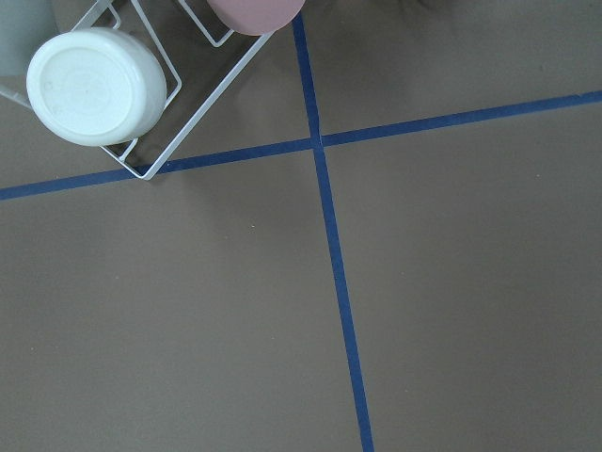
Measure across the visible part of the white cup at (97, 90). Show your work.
Real size ≈ 5.7 cm
Opposite edges: (86, 29), (107, 144)
Apparent size = √((107 − 86)² + (144 − 29)²) = 117 px
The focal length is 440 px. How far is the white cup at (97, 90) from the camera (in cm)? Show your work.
Depth = focal length × real size / apparent size = 440 × 5.7 / 117 = 21.4 cm
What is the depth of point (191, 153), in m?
0.380
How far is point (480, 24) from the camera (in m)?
0.380
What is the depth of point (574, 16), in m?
0.380
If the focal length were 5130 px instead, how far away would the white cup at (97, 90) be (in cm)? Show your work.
Depth = focal length × real size / apparent size = 5130 × 5.7 / 117 = 249.9 cm
